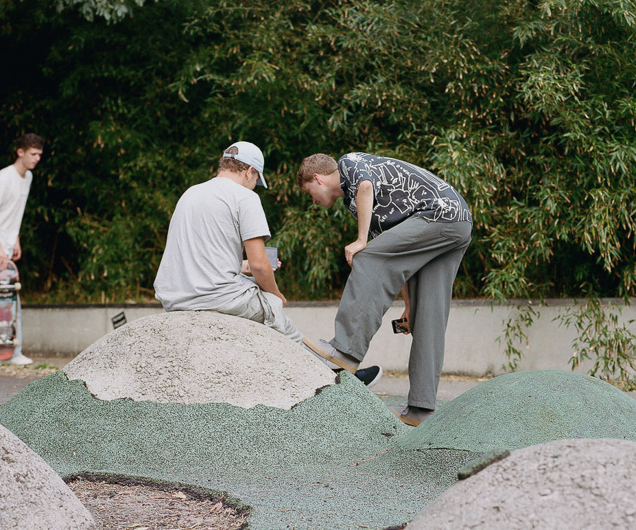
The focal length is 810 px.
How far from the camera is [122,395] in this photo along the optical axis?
388 centimetres

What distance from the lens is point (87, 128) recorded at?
8.40 m

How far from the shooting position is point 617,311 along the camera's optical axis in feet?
21.2

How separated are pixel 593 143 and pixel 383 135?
1.90 metres

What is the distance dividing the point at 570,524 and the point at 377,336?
16.3ft

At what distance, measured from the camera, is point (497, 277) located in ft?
20.6

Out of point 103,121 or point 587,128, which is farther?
point 103,121

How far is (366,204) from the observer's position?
4379mm

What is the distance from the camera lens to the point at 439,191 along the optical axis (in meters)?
4.45

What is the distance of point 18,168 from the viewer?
6718 millimetres

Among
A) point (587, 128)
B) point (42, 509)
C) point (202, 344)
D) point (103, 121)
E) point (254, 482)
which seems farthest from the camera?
point (103, 121)

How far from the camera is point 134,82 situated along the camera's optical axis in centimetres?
810

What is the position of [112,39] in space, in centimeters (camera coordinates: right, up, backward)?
(-206, 226, -806)

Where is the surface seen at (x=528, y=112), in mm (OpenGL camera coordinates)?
(1728, 1253, -6656)

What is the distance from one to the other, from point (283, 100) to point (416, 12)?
1.41 meters

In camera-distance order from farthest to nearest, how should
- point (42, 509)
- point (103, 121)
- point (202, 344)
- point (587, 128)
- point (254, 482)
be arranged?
point (103, 121), point (587, 128), point (202, 344), point (254, 482), point (42, 509)

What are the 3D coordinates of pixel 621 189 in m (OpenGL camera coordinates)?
(2.28, 0.57, -6.13)

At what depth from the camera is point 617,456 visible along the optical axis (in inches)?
86.3

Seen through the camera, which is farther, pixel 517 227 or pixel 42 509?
pixel 517 227

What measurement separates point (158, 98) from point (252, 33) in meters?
1.44

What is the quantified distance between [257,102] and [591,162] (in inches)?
121

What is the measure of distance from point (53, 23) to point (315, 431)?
606 centimetres

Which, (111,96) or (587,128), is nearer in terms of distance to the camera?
(587,128)
